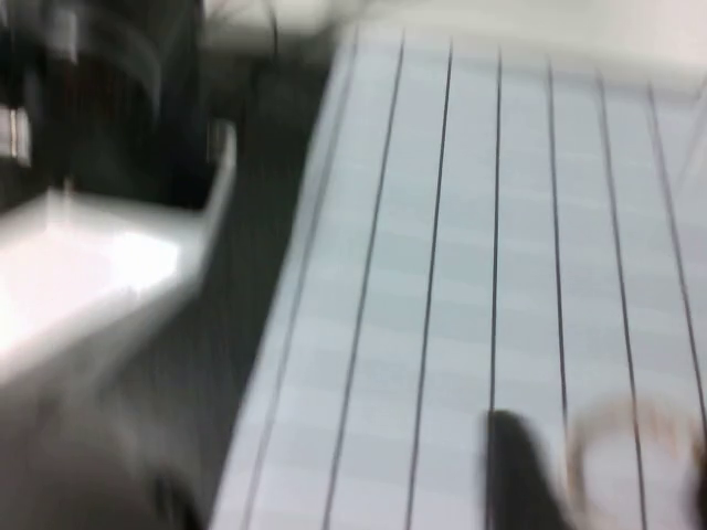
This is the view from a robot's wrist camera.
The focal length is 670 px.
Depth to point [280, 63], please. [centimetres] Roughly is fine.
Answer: Roughly 47 cm
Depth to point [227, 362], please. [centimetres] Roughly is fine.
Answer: Roughly 35 cm
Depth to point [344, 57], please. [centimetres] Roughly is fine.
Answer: Roughly 48 cm
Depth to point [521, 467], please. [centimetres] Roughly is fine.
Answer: Roughly 9 cm
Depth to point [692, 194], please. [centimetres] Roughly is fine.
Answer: Roughly 45 cm
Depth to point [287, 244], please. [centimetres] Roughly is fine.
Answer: Roughly 40 cm
